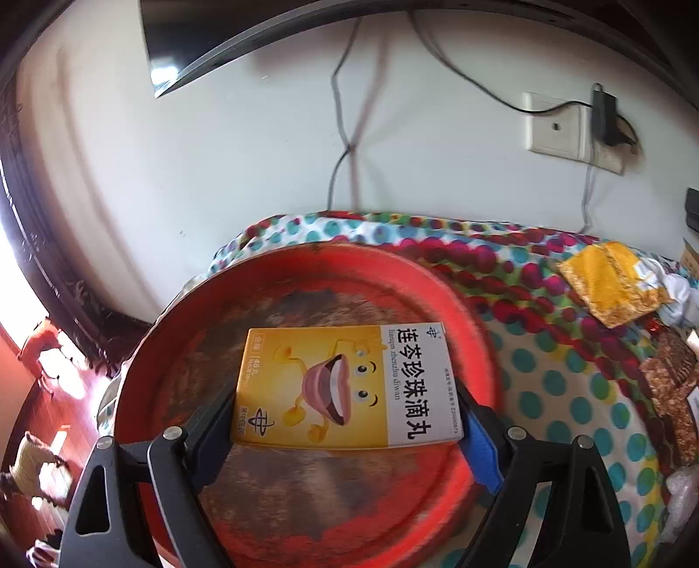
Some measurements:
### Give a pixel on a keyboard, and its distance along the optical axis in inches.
keyboard not visible

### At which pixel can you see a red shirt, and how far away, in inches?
can't see any red shirt

### How far is the flat yellow-and-white cardboard medicine box seen at (344, 387) from where the picture was taken in inches?
3.7

### So how far is the point at (240, 398) from the point at (356, 307) in inches?
7.3

### How much more depth does the point at (128, 351) have than the point at (245, 398) in inches?
40.3

